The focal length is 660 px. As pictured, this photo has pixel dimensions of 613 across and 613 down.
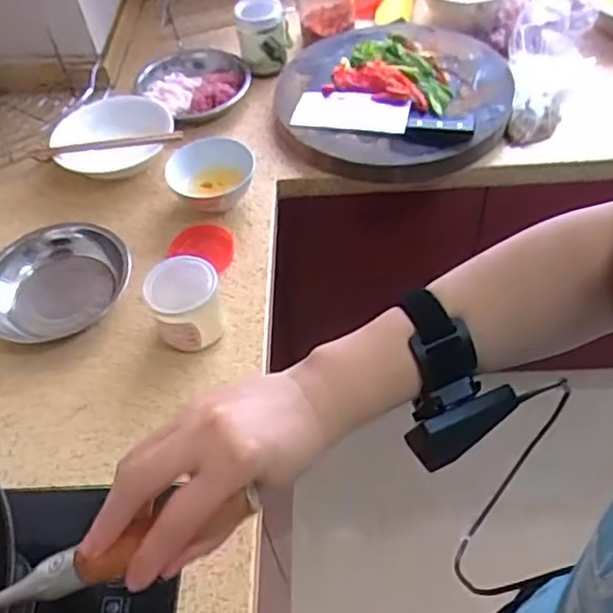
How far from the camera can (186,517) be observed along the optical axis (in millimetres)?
332

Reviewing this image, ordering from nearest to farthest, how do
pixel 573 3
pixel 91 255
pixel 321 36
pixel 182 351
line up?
1. pixel 182 351
2. pixel 91 255
3. pixel 573 3
4. pixel 321 36

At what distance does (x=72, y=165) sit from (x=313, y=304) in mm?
506

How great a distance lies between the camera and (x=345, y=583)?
4.228 feet

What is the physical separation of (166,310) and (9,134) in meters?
0.616

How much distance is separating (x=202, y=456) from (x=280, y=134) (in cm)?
81.0

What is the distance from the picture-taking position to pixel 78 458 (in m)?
0.752

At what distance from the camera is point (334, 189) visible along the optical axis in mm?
1042

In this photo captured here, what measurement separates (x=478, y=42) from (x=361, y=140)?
1.060 ft

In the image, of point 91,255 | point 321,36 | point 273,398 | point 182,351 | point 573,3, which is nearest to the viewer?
point 273,398

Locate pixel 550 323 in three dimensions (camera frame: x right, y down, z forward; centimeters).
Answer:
(14.9, 1.1, 40.0)

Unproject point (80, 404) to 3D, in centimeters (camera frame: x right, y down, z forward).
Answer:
(-27.2, 11.8, 79.5)

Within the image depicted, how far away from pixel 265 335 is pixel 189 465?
513 millimetres

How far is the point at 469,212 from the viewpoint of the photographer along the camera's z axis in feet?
4.085

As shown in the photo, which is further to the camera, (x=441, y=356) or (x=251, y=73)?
(x=251, y=73)

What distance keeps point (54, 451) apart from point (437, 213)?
30.78 inches

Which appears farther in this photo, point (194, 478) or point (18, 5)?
point (18, 5)

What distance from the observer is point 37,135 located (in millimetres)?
1162

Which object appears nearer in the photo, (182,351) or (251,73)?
(182,351)

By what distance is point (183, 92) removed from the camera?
1.198 meters

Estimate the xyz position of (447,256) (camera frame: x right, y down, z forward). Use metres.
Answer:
(0.284, -0.102, 1.324)

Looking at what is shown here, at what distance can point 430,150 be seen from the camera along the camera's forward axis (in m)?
0.961

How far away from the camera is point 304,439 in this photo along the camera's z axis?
14.26 inches
